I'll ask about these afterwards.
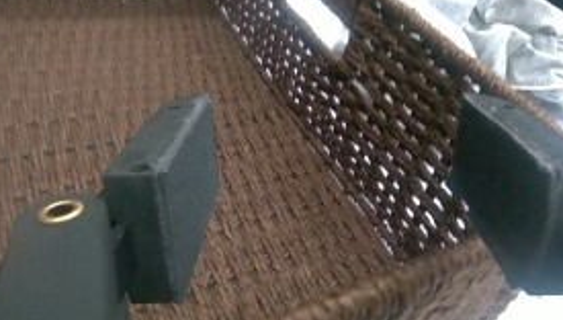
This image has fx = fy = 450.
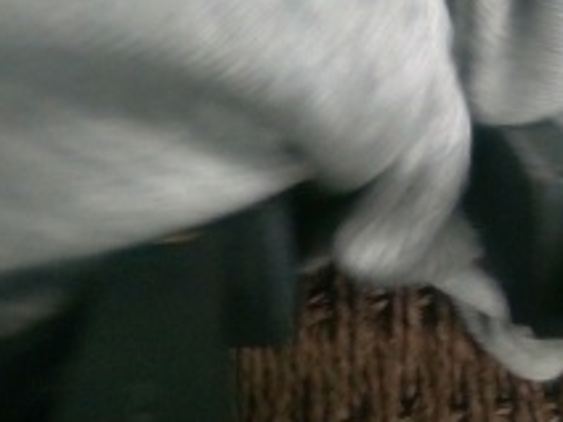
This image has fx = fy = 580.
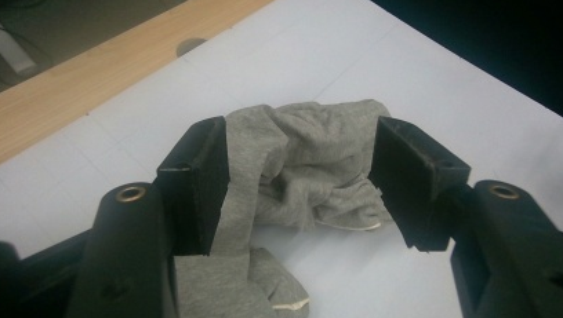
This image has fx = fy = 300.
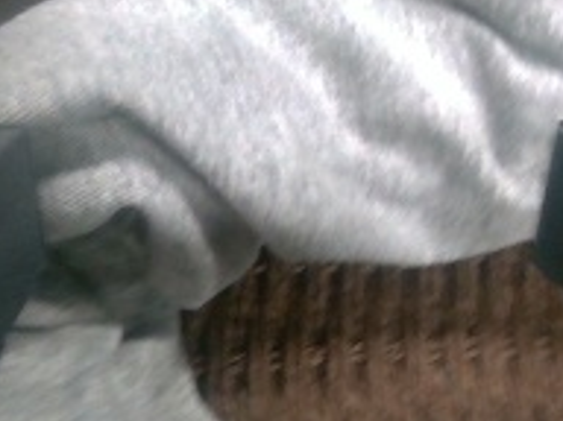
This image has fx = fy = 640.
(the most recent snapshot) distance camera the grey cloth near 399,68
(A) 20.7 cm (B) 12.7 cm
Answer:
(B)
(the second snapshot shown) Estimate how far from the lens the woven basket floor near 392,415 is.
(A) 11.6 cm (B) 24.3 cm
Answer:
(A)
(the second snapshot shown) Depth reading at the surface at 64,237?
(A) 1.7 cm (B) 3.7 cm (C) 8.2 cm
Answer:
(C)
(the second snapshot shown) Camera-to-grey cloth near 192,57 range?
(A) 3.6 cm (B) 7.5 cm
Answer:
(B)
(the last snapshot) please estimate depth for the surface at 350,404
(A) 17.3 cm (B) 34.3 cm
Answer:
(A)
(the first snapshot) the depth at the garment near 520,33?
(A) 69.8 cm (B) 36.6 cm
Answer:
(B)
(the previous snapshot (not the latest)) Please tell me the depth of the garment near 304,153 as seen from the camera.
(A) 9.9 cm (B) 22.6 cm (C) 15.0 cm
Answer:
(B)
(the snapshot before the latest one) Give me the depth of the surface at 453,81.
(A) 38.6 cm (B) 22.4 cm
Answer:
(A)
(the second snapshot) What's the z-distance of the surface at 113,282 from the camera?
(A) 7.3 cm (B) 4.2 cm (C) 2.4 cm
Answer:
(A)
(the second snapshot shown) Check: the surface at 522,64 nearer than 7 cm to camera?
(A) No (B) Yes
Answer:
(A)
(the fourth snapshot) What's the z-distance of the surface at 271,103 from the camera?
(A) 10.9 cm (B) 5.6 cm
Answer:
(A)
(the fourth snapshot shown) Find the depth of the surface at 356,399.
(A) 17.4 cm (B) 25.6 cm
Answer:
(A)
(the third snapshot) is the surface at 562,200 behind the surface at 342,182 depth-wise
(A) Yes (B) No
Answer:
(A)
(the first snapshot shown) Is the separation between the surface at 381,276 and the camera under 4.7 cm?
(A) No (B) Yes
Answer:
(A)
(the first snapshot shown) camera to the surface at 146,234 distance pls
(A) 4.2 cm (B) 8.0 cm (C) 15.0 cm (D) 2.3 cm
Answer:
(B)
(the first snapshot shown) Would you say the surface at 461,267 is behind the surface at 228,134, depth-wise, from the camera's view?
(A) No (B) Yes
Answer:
(A)
